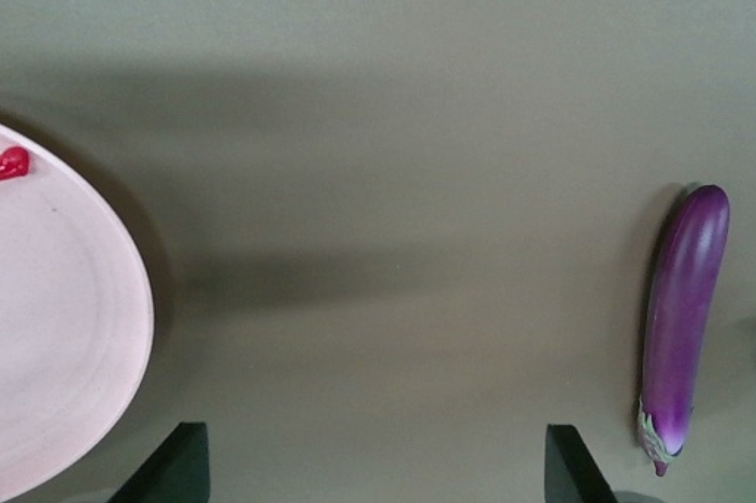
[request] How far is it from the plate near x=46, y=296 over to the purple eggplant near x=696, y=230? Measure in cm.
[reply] 37.5 cm
